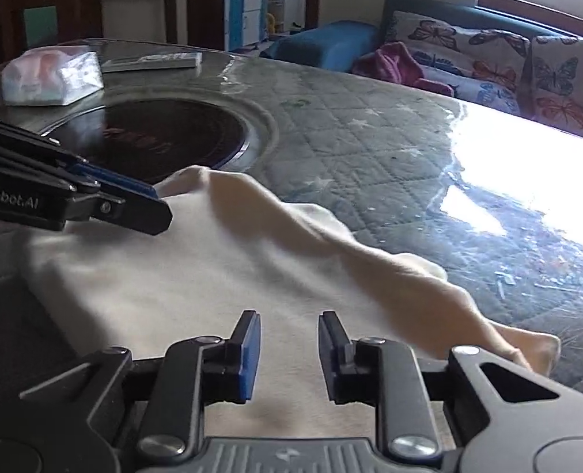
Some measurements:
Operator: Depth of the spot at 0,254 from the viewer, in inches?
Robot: 10.1
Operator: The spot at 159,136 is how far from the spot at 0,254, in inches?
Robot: 8.6
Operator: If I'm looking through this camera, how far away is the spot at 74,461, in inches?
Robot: 2.0
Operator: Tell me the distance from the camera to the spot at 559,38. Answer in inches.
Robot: 54.7
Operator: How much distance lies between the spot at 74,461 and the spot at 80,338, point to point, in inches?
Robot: 5.9
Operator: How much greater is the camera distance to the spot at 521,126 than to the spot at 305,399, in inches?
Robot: 13.5
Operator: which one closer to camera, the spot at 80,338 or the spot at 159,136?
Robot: spot at 80,338
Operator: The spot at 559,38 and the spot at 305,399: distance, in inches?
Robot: 73.9
